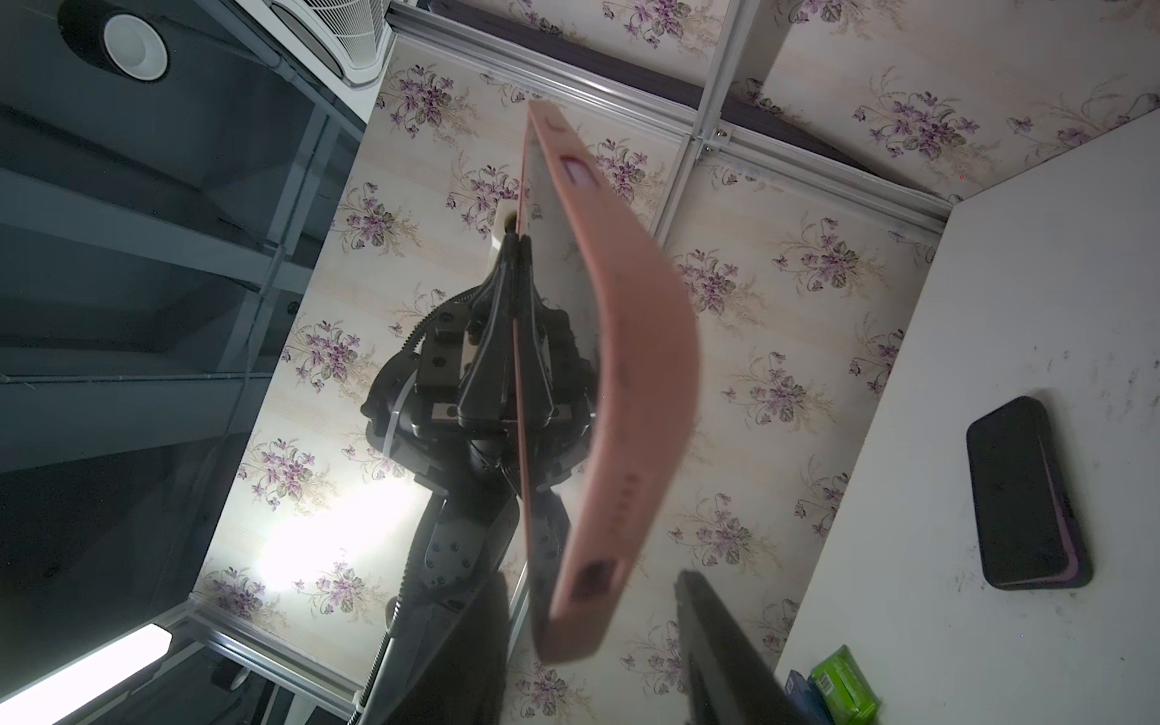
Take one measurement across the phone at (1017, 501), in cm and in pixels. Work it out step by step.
True size: about 14.8 cm
Edge pixels: (992, 412), (1042, 587)
Size in the image = sqrt((1042 - 992)^2 + (587 - 412)^2) = 182 px
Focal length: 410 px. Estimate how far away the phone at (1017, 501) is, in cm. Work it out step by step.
Distance = focal length * true size / size in the image = 410 * 14.8 / 182 = 33.3 cm
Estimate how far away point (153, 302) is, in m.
2.184
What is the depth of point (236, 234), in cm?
220.2
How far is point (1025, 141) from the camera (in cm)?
46.9
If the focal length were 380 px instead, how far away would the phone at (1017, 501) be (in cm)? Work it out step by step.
Distance = focal length * true size / size in the image = 380 * 14.8 / 182 = 30.9 cm
